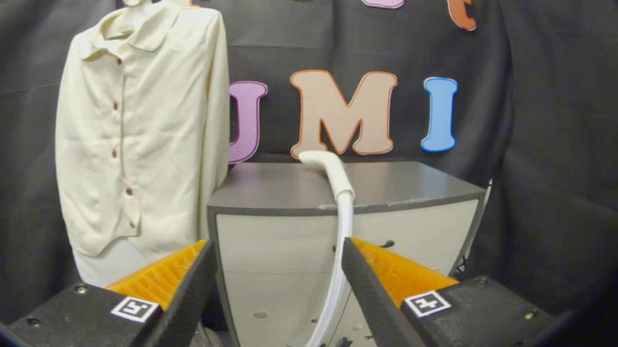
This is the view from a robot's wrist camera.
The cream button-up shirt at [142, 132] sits 382 mm from the camera.
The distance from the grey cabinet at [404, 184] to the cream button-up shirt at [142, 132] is 520 mm.
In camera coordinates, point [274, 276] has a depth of 450 mm.
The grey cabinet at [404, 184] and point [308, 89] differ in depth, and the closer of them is the grey cabinet at [404, 184].
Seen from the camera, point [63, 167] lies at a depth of 374 mm.
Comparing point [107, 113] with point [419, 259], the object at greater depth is point [419, 259].
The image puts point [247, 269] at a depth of 440 mm.
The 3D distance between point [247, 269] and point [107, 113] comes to 426 mm.
